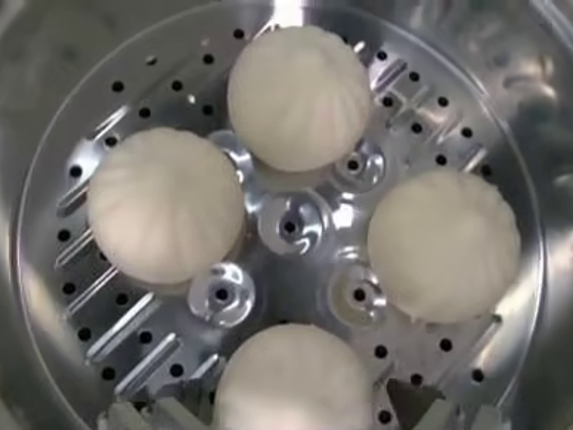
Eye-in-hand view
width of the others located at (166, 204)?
0.072 meters
